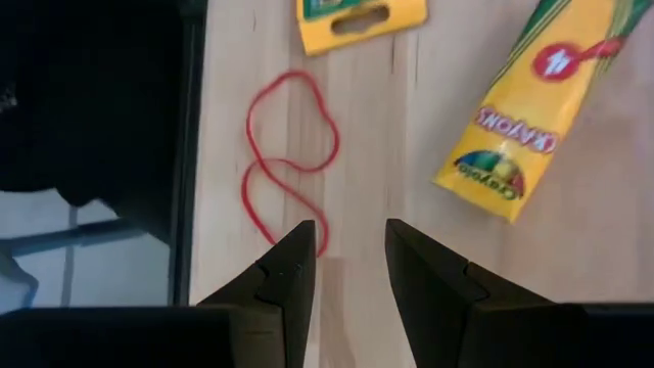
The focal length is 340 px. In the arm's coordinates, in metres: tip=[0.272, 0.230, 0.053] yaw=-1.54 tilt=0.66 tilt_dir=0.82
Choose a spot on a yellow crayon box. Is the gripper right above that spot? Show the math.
Yellow crayon box: pixel (577, 30)
Where the gripper would land: (408, 229)
Error right in the image ≈ 0.069 m
Error up in the image ≈ 0.076 m
Image right, in the arm's axes = (cos(yaw), sin(yaw)) = (cos(-1.54), sin(-1.54)) = (0.031, -1.000)
Image up, in the arm's axes = (-sin(yaw), cos(yaw)) = (1.000, 0.031)
Move = error right · image right + error up · image up = 0.069 · (0.031, -1.000) + 0.076 · (1.000, 0.031) = (0.078, -0.067) m
New position = tip + move = (0.272, 0.230) + (0.078, -0.067) = (0.350, 0.163) m
Length of the move = √(0.078² + (-0.067)²) = 0.103 m
Lined up (within 0.02 m)? 0.103 ≥ 0.02, so no
